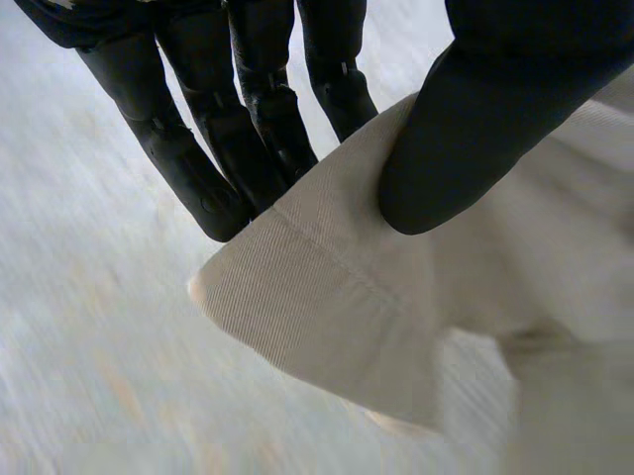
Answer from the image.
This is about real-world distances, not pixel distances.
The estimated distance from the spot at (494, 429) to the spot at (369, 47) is 67.9cm.
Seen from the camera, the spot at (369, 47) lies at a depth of 74.9cm.
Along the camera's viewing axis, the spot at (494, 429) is 49.0cm out.
